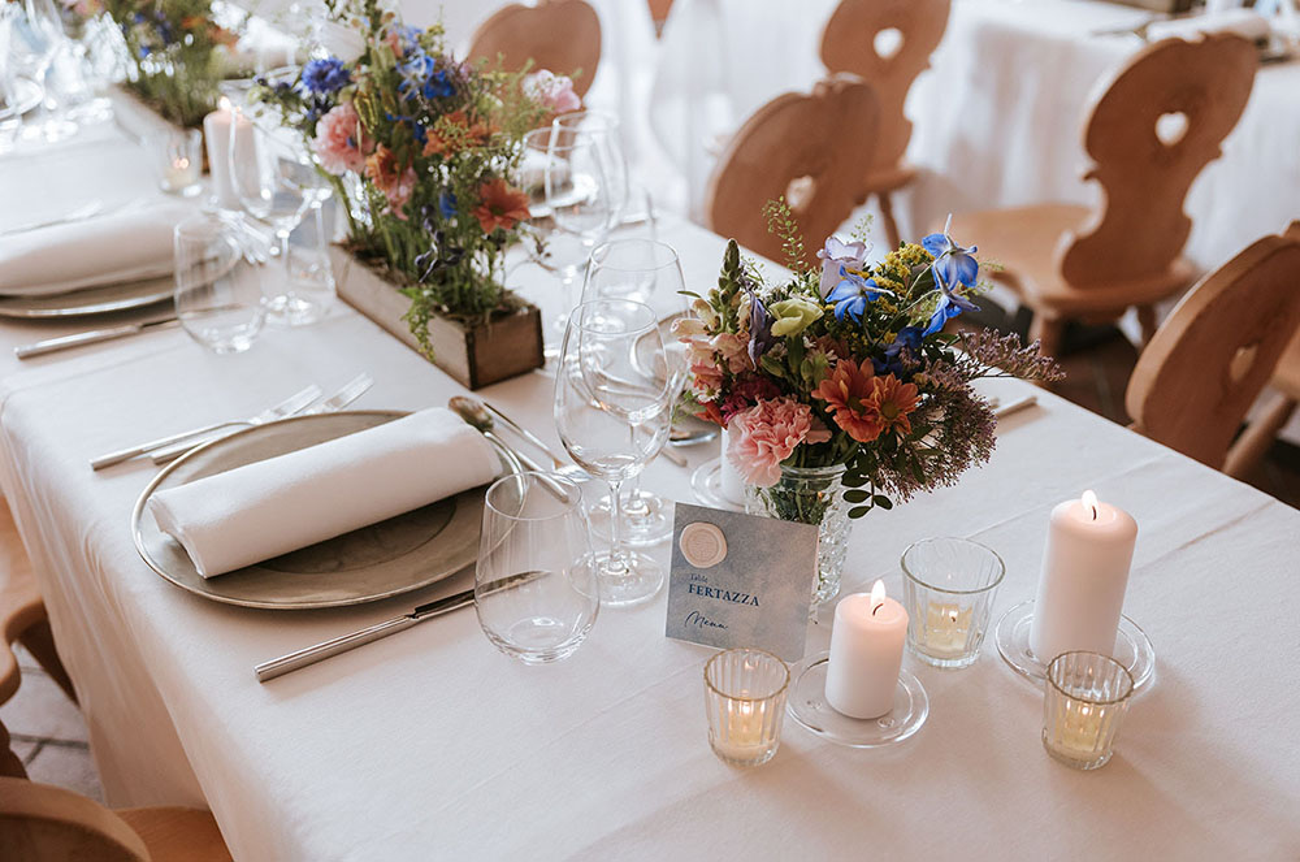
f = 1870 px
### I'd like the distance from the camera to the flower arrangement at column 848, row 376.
3.9 feet

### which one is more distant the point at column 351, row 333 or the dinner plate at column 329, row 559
the point at column 351, row 333

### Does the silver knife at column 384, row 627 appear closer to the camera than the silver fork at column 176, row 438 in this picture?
yes

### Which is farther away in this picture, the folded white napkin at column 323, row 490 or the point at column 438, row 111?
the point at column 438, row 111

